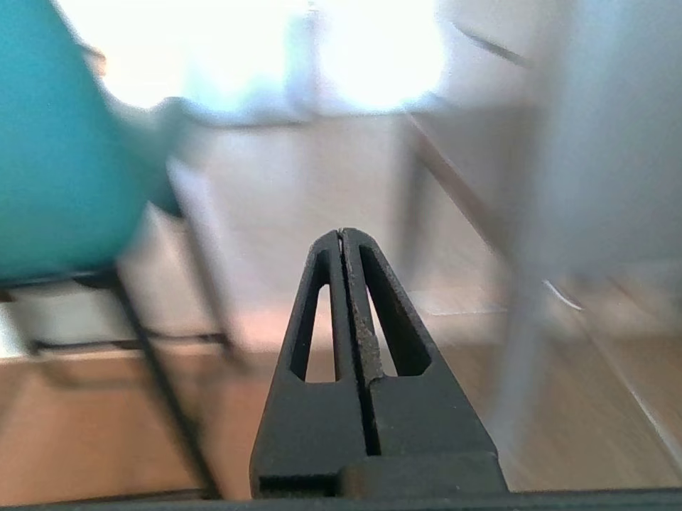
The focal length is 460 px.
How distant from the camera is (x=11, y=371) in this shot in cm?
101.4

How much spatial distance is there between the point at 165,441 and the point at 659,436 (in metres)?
0.946

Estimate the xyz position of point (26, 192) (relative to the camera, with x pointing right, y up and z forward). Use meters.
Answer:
(-0.249, 0.050, 0.342)

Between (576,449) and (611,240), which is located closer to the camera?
(611,240)

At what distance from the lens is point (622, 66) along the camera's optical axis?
0.297 m

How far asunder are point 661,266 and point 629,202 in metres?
0.073

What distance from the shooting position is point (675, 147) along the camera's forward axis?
32.8 centimetres

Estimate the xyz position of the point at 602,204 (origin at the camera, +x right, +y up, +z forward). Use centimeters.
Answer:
(19.2, 3.8, 35.0)

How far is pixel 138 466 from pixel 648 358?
3.613ft

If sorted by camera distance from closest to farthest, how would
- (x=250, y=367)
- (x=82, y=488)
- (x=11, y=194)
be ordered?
(x=11, y=194) < (x=82, y=488) < (x=250, y=367)

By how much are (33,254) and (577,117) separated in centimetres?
43.7

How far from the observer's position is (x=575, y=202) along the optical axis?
0.349 m

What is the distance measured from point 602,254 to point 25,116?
0.451 metres

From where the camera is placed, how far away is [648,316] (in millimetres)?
1165

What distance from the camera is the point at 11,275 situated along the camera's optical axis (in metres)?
0.379

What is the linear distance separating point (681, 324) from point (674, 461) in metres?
0.407

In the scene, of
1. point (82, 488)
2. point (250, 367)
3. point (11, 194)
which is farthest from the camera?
point (250, 367)

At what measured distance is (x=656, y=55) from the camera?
29.4 centimetres

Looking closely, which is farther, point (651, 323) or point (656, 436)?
point (651, 323)

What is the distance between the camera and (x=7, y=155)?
323 mm

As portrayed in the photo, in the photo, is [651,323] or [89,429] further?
[651,323]

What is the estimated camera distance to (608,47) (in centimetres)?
29.1

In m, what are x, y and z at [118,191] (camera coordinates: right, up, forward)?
(-0.190, 0.054, 0.377)
